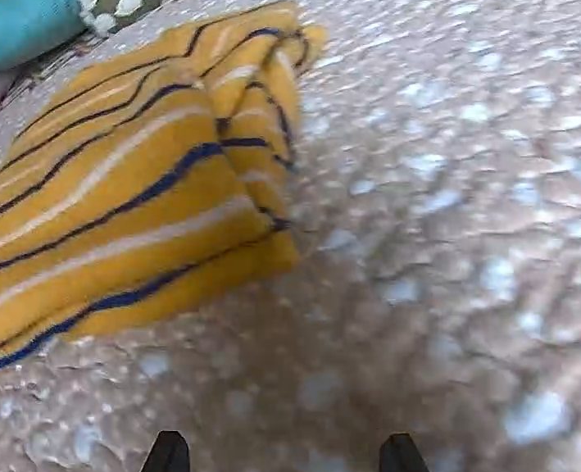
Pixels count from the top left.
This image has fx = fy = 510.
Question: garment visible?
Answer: yes

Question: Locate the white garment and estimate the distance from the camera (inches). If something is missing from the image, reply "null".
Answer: null

